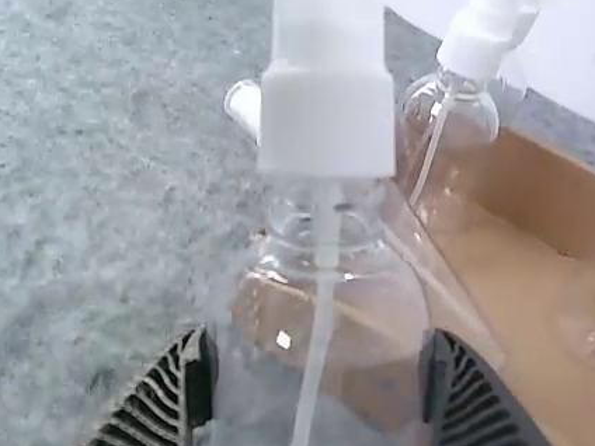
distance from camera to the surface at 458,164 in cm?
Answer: 27 cm.
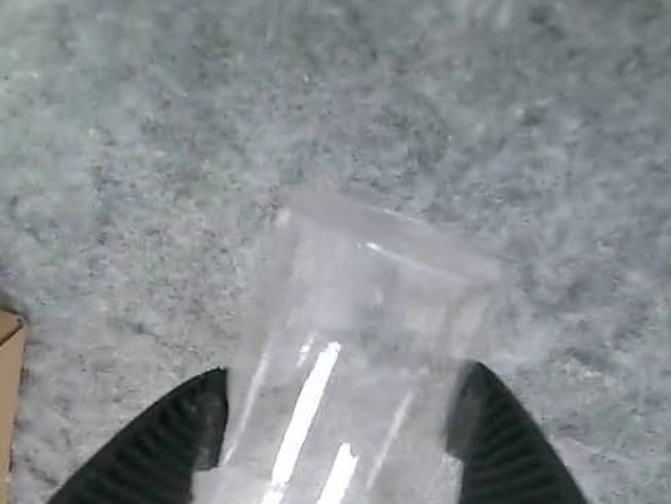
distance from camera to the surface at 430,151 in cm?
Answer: 16 cm.
